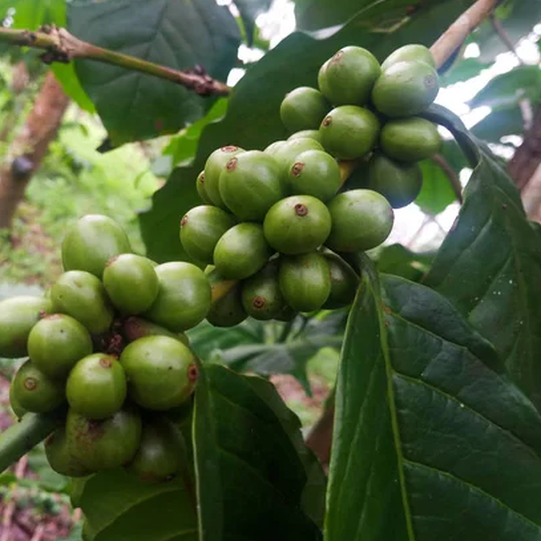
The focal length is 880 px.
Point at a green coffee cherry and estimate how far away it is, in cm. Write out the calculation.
Pixel: (160, 372)
Edge pixels: (128, 344), (189, 396)
Apparent span = √((189 - 128)² + (396 - 344)²) = 80 px
Physical span ≈ 1.4 cm
Depth = focal length × physical span / apparent span = 880 × 1.4 / 80 = 15.4 cm
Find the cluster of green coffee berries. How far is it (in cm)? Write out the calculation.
Pixel: (315, 186)
Edge pixels: (209, 319), (427, 48)
Apparent span = √((427 - 209)² + (319 - 48)²) = 348 px
Physical span ≈ 6.8 cm
Depth = focal length × physical span / apparent span = 880 × 6.8 / 348 = 17.2 cm
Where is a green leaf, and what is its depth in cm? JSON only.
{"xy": [270, 92], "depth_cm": 22.8}
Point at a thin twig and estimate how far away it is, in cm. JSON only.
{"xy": [467, 24], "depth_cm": 20.6}
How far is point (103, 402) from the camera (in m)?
0.15
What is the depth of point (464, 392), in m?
0.17
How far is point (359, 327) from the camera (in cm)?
16.7
